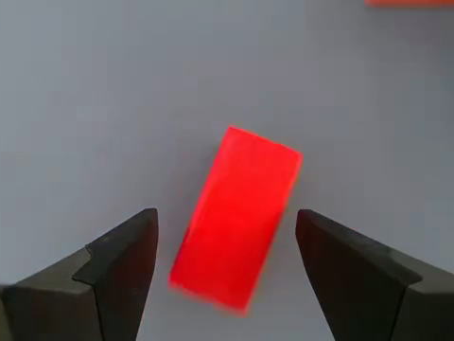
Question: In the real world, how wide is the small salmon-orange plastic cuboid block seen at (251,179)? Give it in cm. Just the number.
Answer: 2.9

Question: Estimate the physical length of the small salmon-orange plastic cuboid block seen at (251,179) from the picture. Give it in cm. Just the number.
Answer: 6.0

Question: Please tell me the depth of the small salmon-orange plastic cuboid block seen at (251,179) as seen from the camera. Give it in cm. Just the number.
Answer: 11.1

